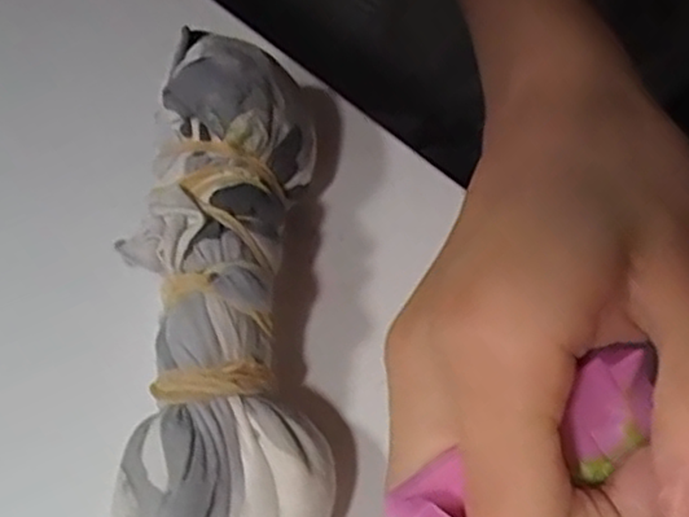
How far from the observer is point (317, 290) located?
239mm

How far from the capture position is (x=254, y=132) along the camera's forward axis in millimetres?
220

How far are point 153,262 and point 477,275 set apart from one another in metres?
0.097

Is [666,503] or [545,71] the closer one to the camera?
[666,503]

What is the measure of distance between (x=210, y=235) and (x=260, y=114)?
40mm

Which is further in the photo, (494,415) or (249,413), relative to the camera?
(249,413)

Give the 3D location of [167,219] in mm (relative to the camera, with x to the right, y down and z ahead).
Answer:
(-45, -10, 209)

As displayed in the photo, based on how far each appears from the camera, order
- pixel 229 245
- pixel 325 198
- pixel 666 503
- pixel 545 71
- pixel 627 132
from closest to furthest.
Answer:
pixel 666 503, pixel 627 132, pixel 545 71, pixel 229 245, pixel 325 198

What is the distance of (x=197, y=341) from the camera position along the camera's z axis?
0.627 feet

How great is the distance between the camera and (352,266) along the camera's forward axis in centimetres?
24.2

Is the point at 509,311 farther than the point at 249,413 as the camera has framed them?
No

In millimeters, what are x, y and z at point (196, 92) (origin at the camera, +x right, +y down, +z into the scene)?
(-39, -44, 222)

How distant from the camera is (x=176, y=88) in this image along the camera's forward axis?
22.3cm

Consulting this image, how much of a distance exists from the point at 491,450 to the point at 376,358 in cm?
9.4

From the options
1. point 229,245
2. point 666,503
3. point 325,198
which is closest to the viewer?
point 666,503

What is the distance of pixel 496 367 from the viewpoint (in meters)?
0.131

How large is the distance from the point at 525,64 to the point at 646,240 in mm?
67

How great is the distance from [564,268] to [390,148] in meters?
0.139

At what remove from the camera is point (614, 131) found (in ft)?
0.508

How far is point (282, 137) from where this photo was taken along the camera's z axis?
8.93 inches

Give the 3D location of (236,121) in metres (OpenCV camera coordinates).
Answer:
(-0.028, -0.036, 0.218)

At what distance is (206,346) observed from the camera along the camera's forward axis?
0.627ft
